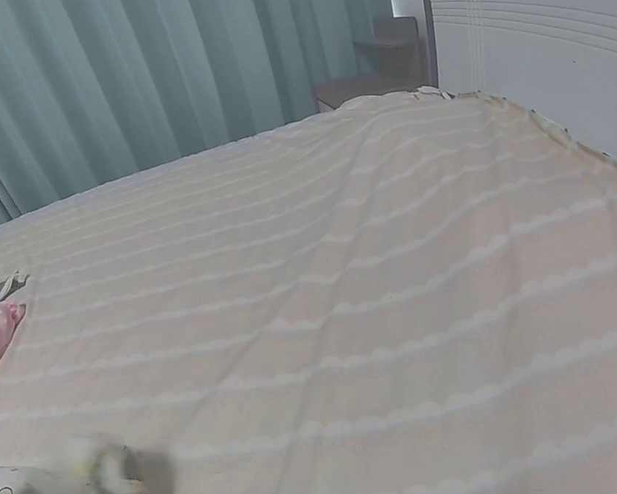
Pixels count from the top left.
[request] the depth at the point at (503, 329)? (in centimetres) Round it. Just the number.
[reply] 37
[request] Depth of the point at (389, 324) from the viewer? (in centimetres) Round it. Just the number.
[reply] 44
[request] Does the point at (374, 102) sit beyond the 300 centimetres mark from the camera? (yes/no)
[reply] No.
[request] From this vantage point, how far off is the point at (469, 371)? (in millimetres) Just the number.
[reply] 361
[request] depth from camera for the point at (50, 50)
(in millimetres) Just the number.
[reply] 1160
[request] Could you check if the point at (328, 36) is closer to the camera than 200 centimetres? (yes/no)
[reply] Yes.
